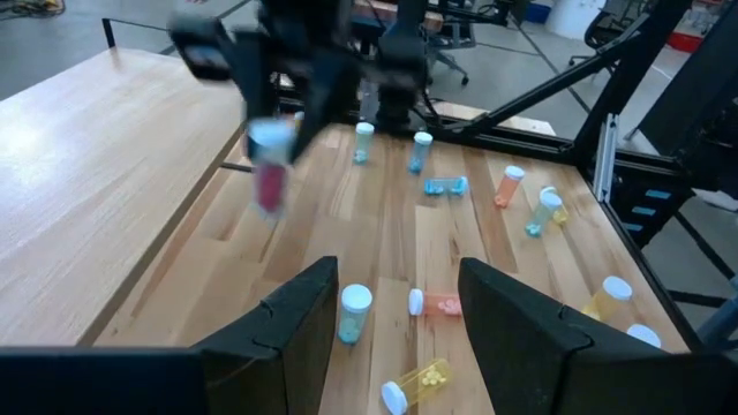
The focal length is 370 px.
Input: How far off is pixel <432, 242> from whoever took this picture?
Output: approx. 48.5 cm
Input: From where this photo was taken, how far away is pixel <705, 235>?
Output: approx. 214.2 cm
Input: I'm checking: pixel <74, 322> further than 9 cm from the camera? Write 1 for yes and 0 for no.
Output: 1
